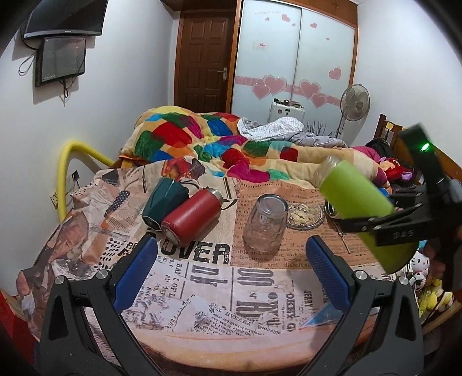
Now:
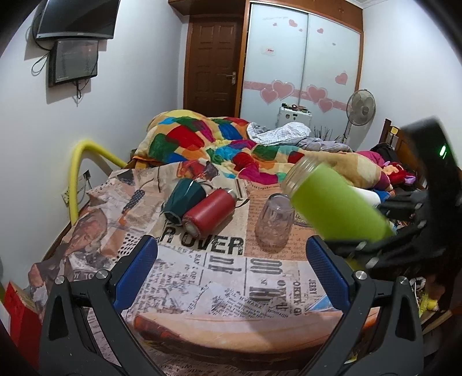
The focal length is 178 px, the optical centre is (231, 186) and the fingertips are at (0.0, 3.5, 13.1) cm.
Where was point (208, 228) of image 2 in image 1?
[190, 235]
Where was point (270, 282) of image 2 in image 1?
[259, 295]
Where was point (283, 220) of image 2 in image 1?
[275, 224]
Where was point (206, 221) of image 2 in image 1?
[187, 226]
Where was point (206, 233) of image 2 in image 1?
[187, 240]
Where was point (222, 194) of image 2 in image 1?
[206, 195]
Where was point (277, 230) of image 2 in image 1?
[267, 236]
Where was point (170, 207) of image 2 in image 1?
[148, 211]
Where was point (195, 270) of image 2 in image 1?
[176, 282]
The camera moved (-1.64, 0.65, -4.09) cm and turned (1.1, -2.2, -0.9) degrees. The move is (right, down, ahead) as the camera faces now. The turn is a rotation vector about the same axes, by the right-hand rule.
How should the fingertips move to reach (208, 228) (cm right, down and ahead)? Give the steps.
In image 1: (190, 235)
Lens distortion: too large to triangulate
Depth: about 32.0 cm
Right of the camera: about -4.2 cm
Down from the camera: about 7.8 cm
Offset = (right, down, depth) - fingertips = (-4.2, 7.8, 32.0) - (0.0, 3.5, 13.1) = (-4.2, 4.3, 18.9) cm
Would the fingertips close on that exact spot? no
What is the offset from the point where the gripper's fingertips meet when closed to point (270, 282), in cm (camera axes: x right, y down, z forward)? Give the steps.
In image 1: (259, 295)
Lens distortion: too large to triangulate
Depth: about 26.7 cm
Right of the camera: about 6.6 cm
Down from the camera: about 16.3 cm
Offset = (right, down, depth) - fingertips = (6.6, 16.3, 26.7) - (0.0, 3.5, 13.1) = (6.6, 12.8, 13.6) cm
Would the fingertips close on that exact spot? no
